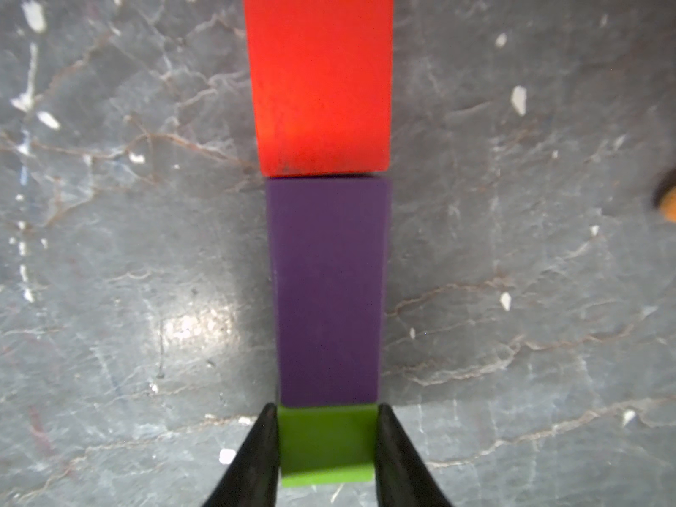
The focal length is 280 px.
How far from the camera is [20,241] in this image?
77 mm

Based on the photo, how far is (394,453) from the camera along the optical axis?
0.071m

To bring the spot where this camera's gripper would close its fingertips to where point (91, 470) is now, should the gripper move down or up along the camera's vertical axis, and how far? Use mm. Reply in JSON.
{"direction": "down", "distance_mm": 23}

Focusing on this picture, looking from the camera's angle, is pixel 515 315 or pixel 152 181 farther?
pixel 515 315

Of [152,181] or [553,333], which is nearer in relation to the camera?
[152,181]

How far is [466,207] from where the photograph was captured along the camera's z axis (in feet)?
0.280

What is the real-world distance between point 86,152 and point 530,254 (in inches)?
5.12

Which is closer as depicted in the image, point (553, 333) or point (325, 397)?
point (325, 397)

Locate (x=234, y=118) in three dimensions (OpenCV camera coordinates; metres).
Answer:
(-0.027, -0.032, 0.073)

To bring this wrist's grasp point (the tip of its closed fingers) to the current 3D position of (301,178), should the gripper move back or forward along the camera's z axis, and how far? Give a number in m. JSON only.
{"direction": "back", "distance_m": 0.031}

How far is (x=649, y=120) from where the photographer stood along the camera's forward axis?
0.272 ft

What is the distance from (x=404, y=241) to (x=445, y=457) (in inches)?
3.43

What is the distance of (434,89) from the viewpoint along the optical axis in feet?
0.247

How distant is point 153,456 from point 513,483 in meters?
0.145

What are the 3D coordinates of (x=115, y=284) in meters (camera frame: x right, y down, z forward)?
(-0.066, 0.009, 0.083)

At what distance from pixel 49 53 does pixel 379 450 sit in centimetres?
12.5

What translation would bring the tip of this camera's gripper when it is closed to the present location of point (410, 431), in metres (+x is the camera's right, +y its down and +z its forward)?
(0.028, 0.012, 0.014)

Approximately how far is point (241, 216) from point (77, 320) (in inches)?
2.32

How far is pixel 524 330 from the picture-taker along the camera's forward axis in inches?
3.94

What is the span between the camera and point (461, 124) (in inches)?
3.08

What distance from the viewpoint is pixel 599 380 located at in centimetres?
11.0

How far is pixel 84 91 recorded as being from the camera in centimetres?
6.8

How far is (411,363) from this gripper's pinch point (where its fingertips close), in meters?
0.031

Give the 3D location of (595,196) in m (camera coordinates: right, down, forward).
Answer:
(0.079, -0.016, 0.088)

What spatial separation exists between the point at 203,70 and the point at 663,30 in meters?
0.119
